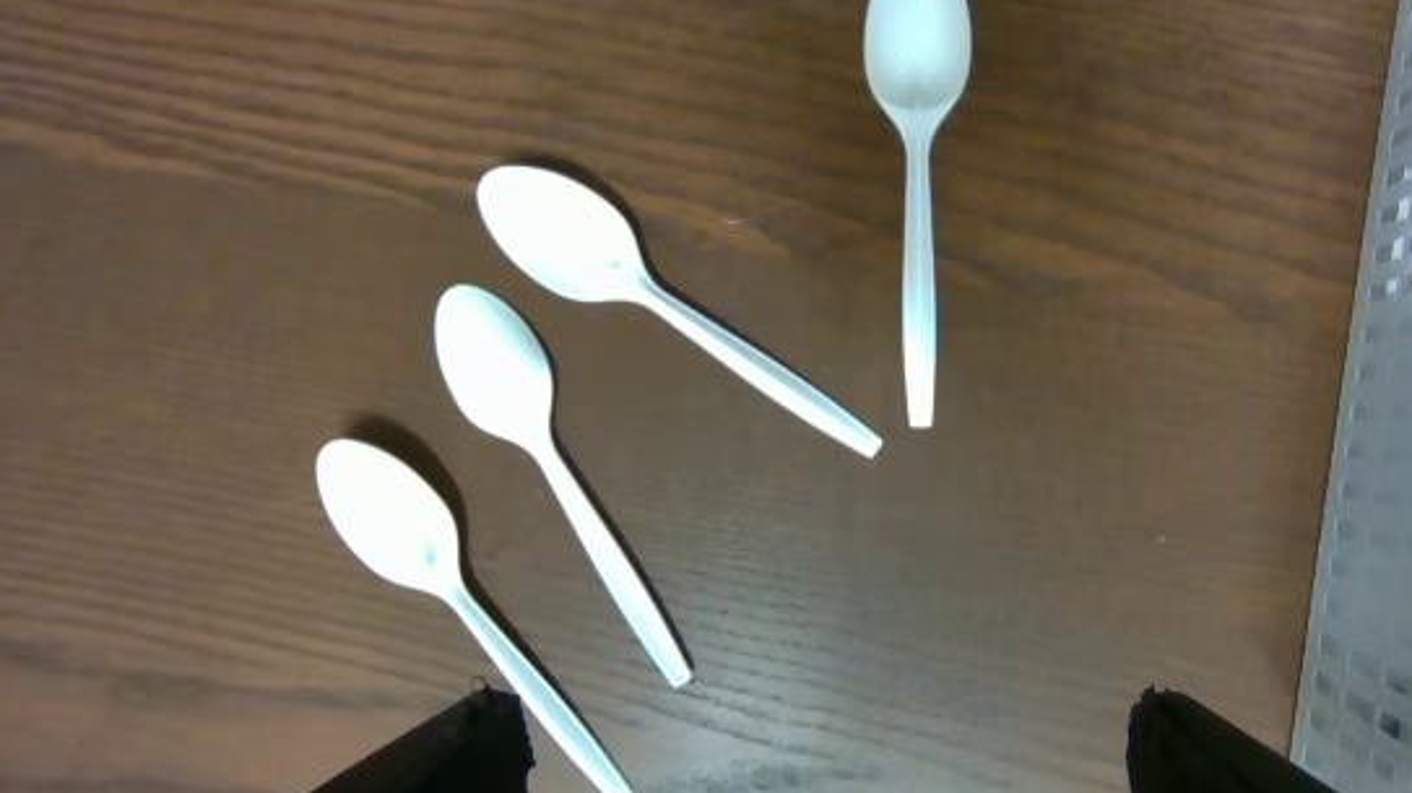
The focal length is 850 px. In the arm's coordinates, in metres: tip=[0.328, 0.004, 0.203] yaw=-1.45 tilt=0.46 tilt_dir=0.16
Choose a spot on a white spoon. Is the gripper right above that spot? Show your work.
White spoon: at (919, 24)
Going straight down, the gripper lands at: (826, 533)
Offset right in the image ≈ 0.032 m
Offset up in the image ≈ 0.177 m
Image right, in the arm's axes = (cos(yaw), sin(yaw)) = (cos(-1.45), sin(-1.45)) = (0.121, -0.993)
Image up, in the arm's axes = (-sin(yaw), cos(yaw)) = (0.993, 0.121)
Move = offset right × image right + offset up × image up = 0.032 × (0.121, -0.993) + 0.177 × (0.993, 0.121) = (0.180, -0.010) m
Target = tip + move = (0.328, 0.004) + (0.180, -0.010) = (0.508, -0.006) m
Distance to move = √(0.180² + (-0.010)²) = 0.180 m
Lined up (within 0.02 m)? 0.180 ≥ 0.02, so no
